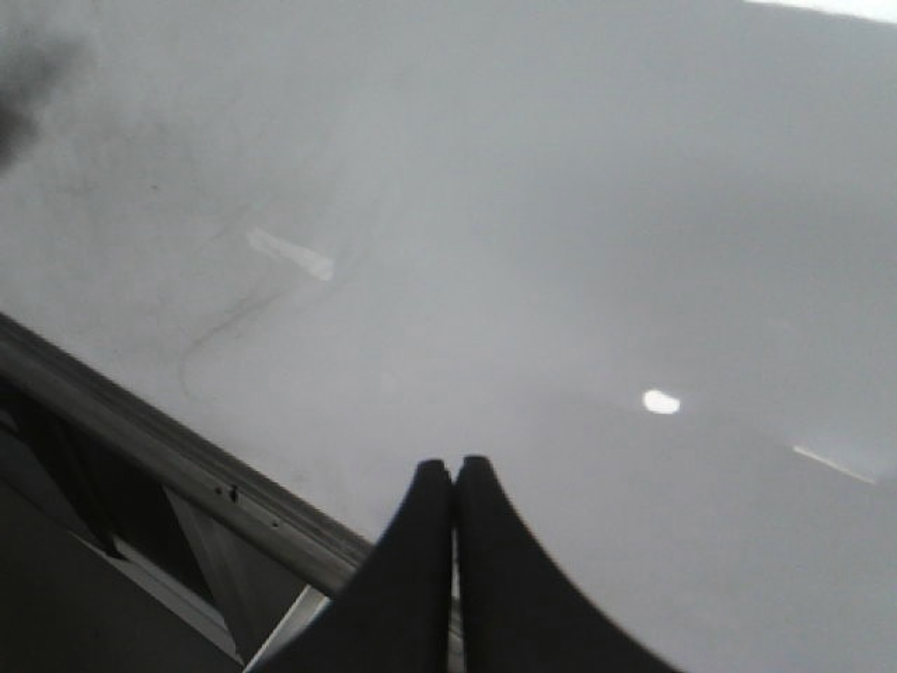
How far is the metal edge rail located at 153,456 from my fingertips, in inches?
5.9 in

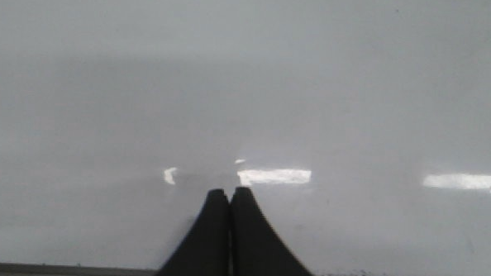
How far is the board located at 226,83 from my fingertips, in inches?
2.0 in

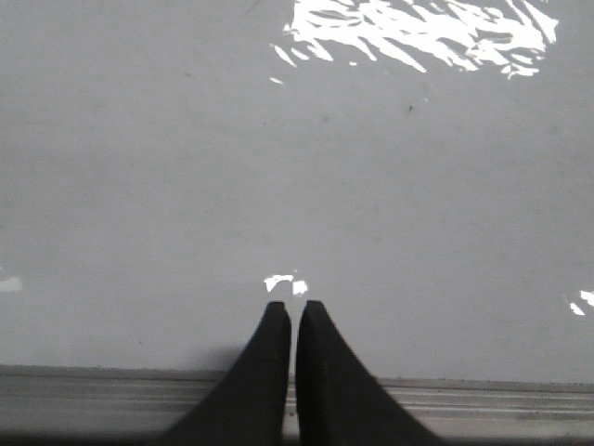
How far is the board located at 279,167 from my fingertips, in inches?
2.4 in

